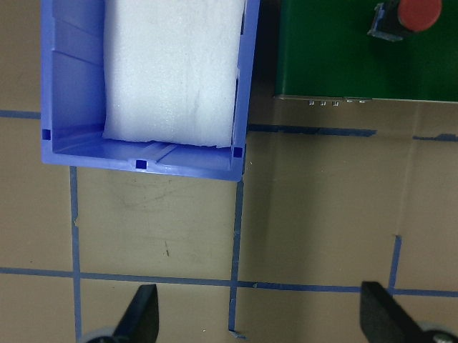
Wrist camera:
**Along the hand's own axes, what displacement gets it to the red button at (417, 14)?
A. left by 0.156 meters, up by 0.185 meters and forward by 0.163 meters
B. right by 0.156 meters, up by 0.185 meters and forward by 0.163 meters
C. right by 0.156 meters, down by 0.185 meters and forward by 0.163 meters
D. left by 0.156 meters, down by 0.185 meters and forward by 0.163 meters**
B

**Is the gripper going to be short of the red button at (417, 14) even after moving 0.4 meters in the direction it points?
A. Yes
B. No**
B

